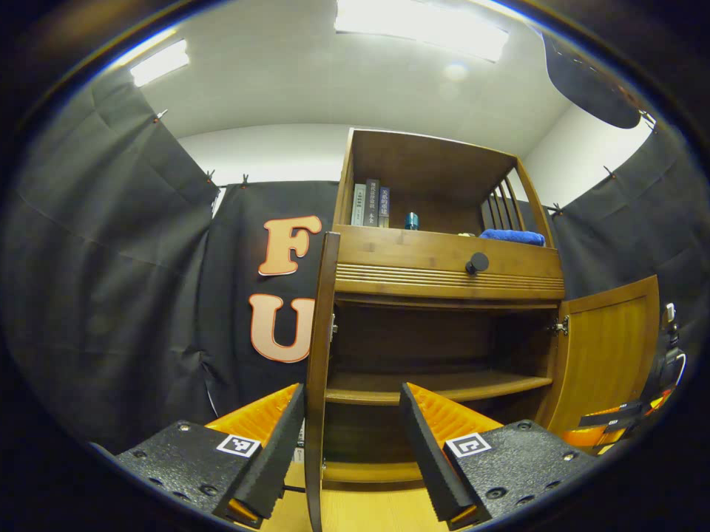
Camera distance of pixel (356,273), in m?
Roughly 0.372 metres.
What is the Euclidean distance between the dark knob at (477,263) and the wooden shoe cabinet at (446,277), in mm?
Roughly 59 millimetres.
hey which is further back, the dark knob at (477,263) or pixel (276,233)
Pixel (276,233).
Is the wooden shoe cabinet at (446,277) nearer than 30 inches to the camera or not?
Yep.
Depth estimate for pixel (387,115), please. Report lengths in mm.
Roughly 1914 millimetres.
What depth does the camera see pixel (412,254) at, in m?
Roughly 0.387 metres.
